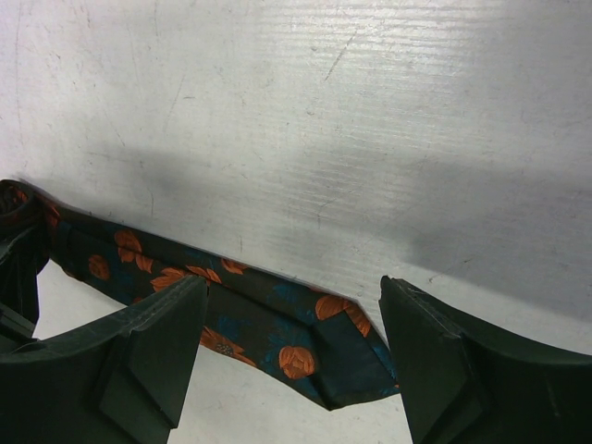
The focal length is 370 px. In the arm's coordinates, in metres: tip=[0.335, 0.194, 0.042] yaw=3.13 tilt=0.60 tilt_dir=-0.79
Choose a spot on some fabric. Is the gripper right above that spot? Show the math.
Fabric: at (307, 337)
Where the gripper would land: (320, 229)
Gap right in the picture ≈ -0.001 m
Gap up in the picture ≈ -0.061 m
Picture right, in the arm's axes = (cos(yaw), sin(yaw)) = (cos(3.13), sin(3.13)) = (-1.000, 0.012)
Picture up, in the arm's axes = (-sin(yaw), cos(yaw)) = (-0.012, -1.000)
Move = gap right * picture right + gap up * picture up = -0.001 * (-1.000, 0.012) + (-0.061) * (-0.012, -1.000) = (0.002, 0.061) m
Goal = tip + move = (0.335, 0.194) + (0.002, 0.061) = (0.337, 0.255) m
Distance to move = sqrt(0.002^2 + 0.061^2) = 0.061 m
Lined up (within 0.02 m)? 0.061 >= 0.02, so no
